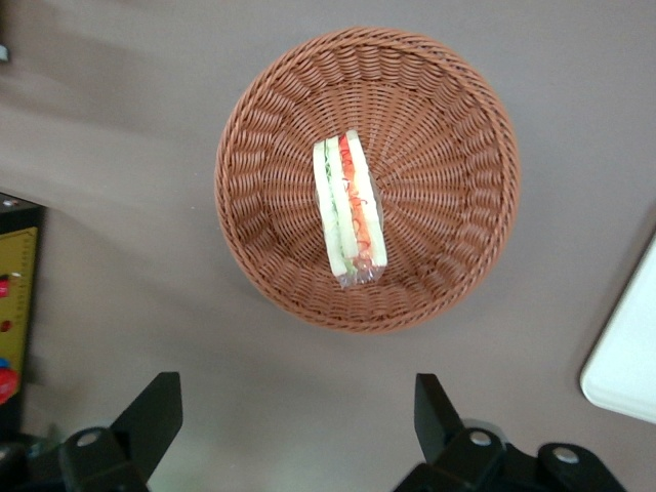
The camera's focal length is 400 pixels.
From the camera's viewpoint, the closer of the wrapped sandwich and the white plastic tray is the wrapped sandwich.
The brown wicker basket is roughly 29.3 cm across.
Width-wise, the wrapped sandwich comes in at 5.1 cm.
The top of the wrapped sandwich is 12.9 cm above the tabletop.
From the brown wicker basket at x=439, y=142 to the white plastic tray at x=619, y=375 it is 35.4 cm.
